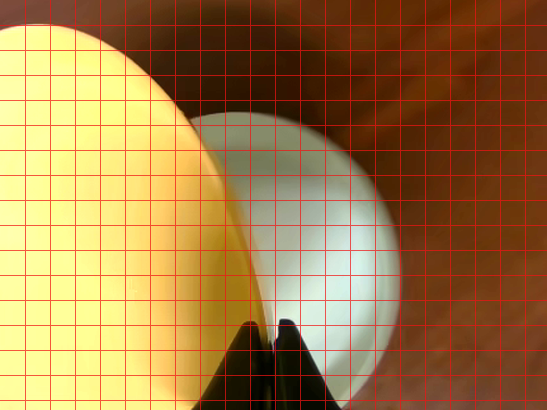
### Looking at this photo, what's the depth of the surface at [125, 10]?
Roughly 0.295 metres

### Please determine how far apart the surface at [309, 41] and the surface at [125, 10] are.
Roughly 0.140 metres

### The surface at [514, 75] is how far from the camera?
Roughly 0.228 metres

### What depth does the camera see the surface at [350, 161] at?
Roughly 0.234 metres

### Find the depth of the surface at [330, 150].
Roughly 0.235 metres

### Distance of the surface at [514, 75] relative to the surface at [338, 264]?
Roughly 0.142 metres

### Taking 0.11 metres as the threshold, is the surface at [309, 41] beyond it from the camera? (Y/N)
Y

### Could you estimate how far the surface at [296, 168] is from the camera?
Roughly 0.236 metres

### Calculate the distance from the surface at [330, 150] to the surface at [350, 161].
Roughly 0.013 metres

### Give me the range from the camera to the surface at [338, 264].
Roughly 0.222 metres

